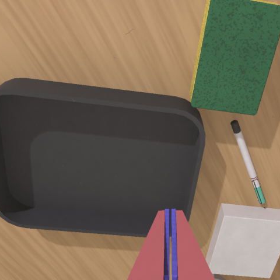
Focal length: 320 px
fingertip centering move for the sponge @ (x=236, y=54):
right: 0.056 m, then up: 0.017 m
end effector aim correction toward the box @ (x=248, y=240):
right: 0.091 m, then down: 0.208 m
TCP lateral offset to the pen:
right: 0.084 m
the tray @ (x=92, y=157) L/R of the fingertips:
left
the sponge @ (x=236, y=54) forward distance from tips along the gripper's axis:
0.182 m
